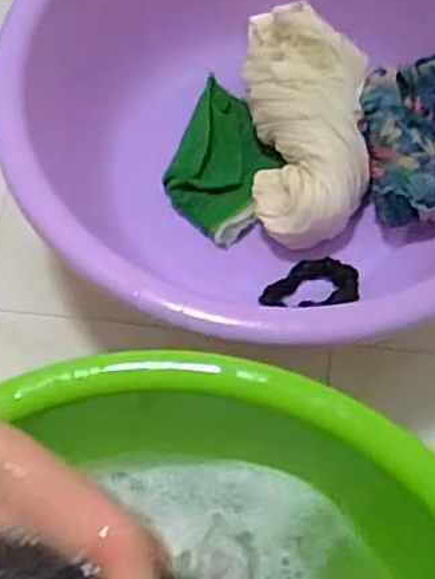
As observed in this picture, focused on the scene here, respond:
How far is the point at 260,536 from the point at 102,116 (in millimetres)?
413

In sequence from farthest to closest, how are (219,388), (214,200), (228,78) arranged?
(228,78)
(214,200)
(219,388)

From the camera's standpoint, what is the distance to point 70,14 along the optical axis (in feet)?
2.219

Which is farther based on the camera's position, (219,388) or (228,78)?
(228,78)

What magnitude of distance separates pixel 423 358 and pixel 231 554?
0.722ft

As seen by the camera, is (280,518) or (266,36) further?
(266,36)

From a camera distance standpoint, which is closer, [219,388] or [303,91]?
[219,388]

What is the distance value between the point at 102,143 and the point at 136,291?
29.0 cm

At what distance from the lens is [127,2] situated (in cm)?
69.0

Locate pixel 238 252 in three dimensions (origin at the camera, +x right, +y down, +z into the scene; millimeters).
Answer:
(18, -32, 682)

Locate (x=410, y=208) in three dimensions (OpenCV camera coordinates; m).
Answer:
(0.158, -0.066, 0.646)

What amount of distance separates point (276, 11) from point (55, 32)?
206 millimetres

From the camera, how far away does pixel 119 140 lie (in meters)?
0.753

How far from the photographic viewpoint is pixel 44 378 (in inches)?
19.13

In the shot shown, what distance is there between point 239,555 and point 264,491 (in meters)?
0.043

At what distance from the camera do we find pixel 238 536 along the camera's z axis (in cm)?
52.8

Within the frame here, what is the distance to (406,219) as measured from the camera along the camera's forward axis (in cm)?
65.2

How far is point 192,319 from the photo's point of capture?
502 mm

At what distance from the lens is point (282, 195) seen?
64.7 cm

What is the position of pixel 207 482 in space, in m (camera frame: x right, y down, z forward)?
(-0.007, 0.129, 0.540)

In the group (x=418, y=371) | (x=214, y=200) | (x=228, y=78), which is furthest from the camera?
(x=228, y=78)

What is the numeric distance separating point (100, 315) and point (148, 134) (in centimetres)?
19.6

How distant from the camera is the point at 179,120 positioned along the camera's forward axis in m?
0.766
